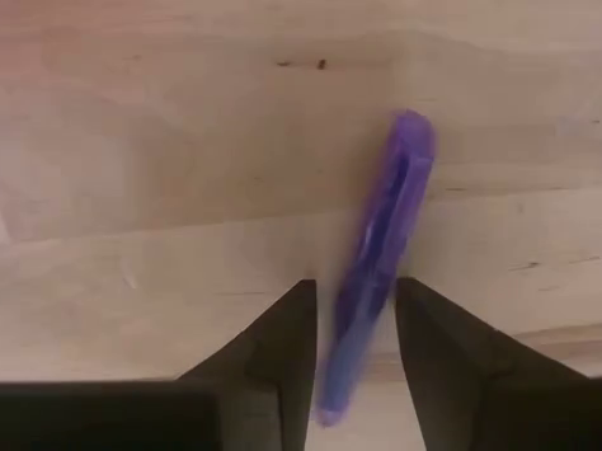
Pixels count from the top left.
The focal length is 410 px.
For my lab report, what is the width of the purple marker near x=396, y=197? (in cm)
1.2 cm.
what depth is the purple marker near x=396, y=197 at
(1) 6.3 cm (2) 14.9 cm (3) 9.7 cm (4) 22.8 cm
3
